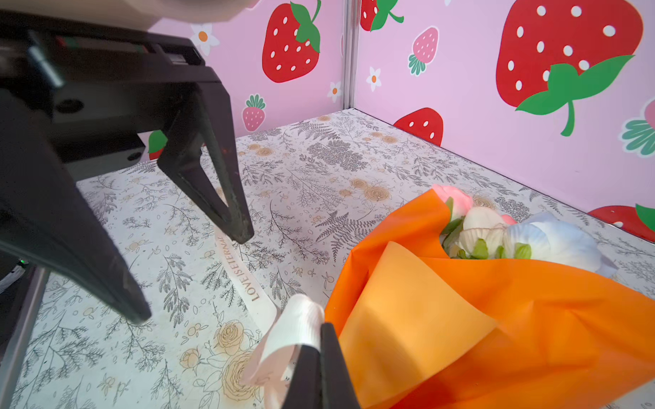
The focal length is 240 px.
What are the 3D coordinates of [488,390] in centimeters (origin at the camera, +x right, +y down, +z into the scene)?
(9.5, 10.3, 14.6)

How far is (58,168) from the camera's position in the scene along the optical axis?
0.229 feet

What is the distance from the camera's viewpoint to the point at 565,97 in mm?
400

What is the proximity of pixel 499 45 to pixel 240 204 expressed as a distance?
557 mm

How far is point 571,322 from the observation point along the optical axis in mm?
163

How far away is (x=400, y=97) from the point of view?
66.0cm

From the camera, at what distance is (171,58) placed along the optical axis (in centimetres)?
11.5

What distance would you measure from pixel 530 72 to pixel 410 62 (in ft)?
0.85

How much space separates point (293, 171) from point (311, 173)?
0.04 metres

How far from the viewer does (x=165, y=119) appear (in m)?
0.13

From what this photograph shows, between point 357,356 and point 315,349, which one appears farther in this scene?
point 357,356

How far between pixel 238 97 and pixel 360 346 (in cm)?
64.1

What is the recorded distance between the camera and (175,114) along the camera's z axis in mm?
127

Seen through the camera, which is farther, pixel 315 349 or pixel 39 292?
pixel 39 292

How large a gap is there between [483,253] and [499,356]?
113 mm

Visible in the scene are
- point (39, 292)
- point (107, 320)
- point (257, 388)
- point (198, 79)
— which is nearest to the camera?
point (198, 79)

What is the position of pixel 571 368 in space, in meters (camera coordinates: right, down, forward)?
(0.144, 0.091, 0.148)

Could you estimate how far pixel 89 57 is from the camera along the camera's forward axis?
82 mm

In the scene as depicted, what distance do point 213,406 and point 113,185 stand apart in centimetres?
44.6

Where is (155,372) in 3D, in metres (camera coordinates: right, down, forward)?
(-0.161, 0.148, 0.223)

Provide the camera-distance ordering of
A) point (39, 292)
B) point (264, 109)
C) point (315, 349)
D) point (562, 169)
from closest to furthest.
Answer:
point (315, 349) → point (39, 292) → point (562, 169) → point (264, 109)

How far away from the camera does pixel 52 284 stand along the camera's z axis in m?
0.29

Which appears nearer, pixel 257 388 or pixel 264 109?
pixel 257 388
